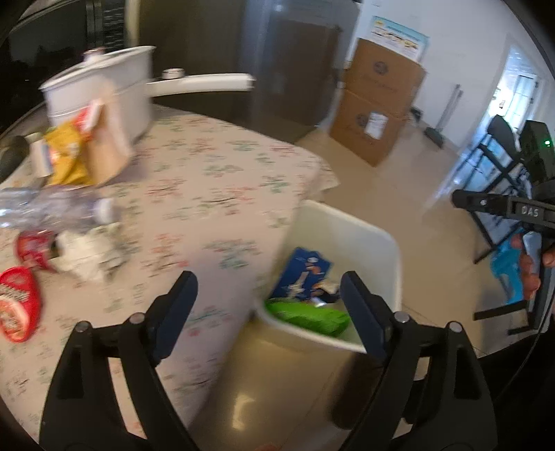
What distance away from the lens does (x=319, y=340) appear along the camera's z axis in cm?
22.7

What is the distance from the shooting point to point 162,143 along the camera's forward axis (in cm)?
34.3

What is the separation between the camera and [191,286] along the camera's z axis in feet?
0.324

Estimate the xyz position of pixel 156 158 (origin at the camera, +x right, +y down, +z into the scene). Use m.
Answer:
(-0.190, -0.102, 0.315)

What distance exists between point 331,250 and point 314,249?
0.123 ft

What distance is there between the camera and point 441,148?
5.564 feet

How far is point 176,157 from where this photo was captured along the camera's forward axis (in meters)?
0.321

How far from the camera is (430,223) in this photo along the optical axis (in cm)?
82.6

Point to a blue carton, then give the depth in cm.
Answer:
[301,273], 45.0 cm

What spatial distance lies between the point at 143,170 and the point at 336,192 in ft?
2.299

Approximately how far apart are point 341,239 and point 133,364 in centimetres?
40.5

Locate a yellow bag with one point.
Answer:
(66, 156)

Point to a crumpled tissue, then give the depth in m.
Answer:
(86, 253), 0.152 m

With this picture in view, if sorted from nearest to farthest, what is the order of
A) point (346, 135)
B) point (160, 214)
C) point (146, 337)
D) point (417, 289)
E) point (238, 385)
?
1. point (146, 337)
2. point (160, 214)
3. point (238, 385)
4. point (417, 289)
5. point (346, 135)

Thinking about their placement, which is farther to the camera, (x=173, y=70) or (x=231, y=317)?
(x=173, y=70)

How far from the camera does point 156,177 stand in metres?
0.285

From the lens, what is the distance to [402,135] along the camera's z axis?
1.478 metres

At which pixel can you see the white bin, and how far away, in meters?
(360, 232), 0.373 meters

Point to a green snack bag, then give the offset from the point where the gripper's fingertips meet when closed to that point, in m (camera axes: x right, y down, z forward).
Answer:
(307, 316), offset (0.067, 0.134, 0.207)

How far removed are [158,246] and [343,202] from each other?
0.711 meters

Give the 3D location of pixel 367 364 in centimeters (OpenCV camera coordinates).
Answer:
(25.3, 37.3, 40.9)

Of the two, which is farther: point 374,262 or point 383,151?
point 383,151
